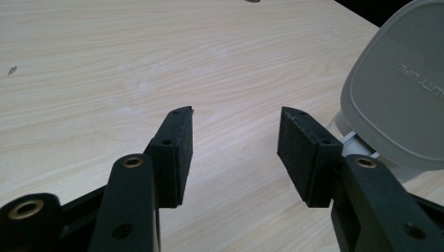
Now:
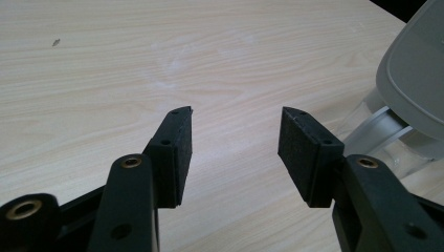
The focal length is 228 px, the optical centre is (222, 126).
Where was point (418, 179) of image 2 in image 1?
hidden
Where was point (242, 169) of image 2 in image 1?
[214, 198]
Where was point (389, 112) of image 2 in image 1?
[356, 137]
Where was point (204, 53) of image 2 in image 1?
[175, 71]
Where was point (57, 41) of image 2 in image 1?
[13, 69]
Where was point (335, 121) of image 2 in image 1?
hidden
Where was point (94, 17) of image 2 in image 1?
[57, 40]
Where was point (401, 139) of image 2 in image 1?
hidden
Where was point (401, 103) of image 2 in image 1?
[366, 129]
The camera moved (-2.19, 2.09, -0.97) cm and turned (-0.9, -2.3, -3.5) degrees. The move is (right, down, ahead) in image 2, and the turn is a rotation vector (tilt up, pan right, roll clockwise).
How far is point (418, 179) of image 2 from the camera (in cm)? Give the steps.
Match in image 1: hidden, so can't triangulate
Depth ~ 24.8 cm
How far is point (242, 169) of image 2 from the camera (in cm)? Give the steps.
Match in image 1: (214, 198)
Lens distortion: small
With the camera's turn undone = (214, 198) rotated by (0.9, 2.3, 3.5) degrees = (219, 194)
Disparity in y = 194 - 169 = 25 px
Pixels from centre = 194 - 126 = 68 px
Depth = (focal length * move down - pixels from centre * move ahead) / disparity = (228 * 2.09 - 68 * (-0.97)) / 25 = (476.52 - (-65.96)) / 25 = 542.48 / 25 = 21.7 cm
